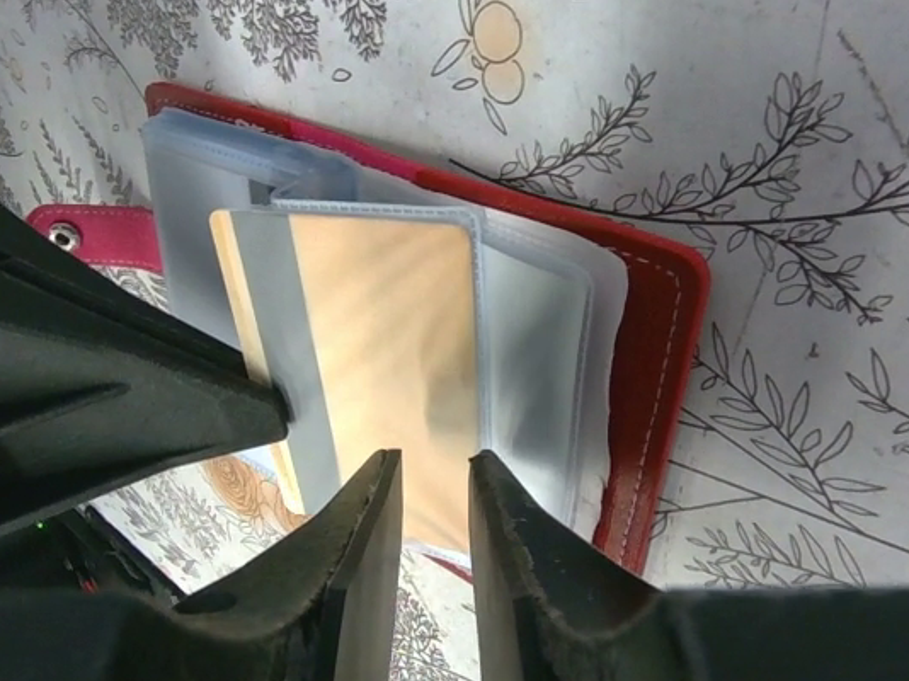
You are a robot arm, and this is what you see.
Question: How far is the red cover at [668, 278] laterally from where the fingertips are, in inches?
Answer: Something like 1.5 inches right.

